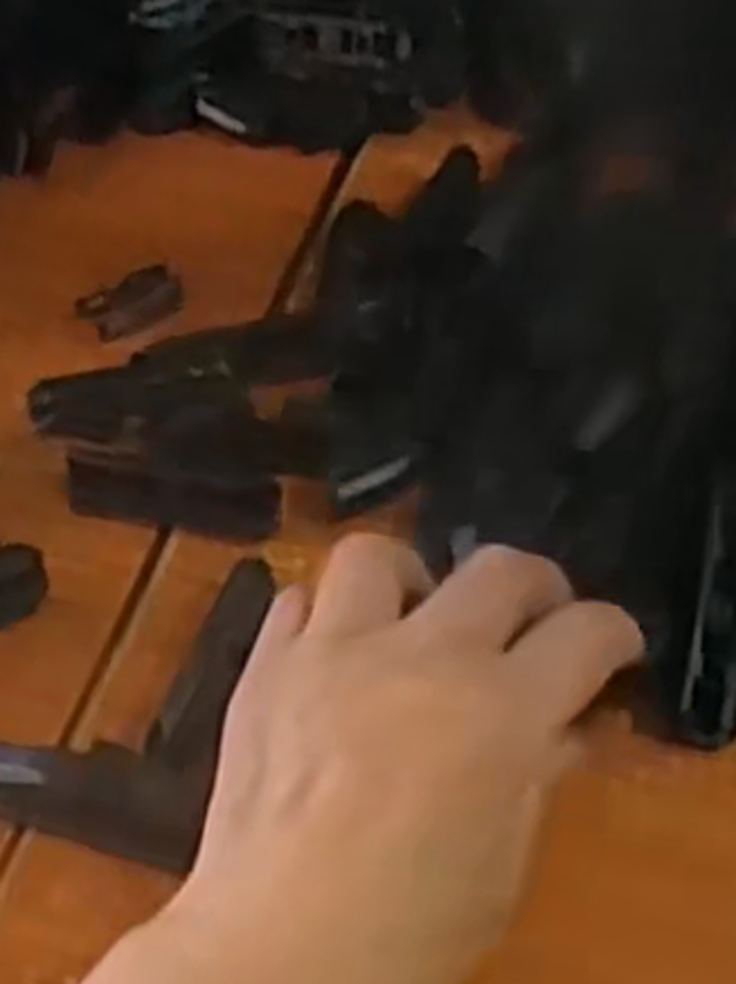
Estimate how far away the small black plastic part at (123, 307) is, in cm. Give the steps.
Edges: (85, 321), (177, 275)
True size ≈ 3.9 cm
Size in the image = √((177 - 85)² + (321 - 275)²) = 103 px
Focal length ≈ 1500 px
Depth = focal length · true size / size in the image = 1500 · 3.9 / 103 = 56.8 cm
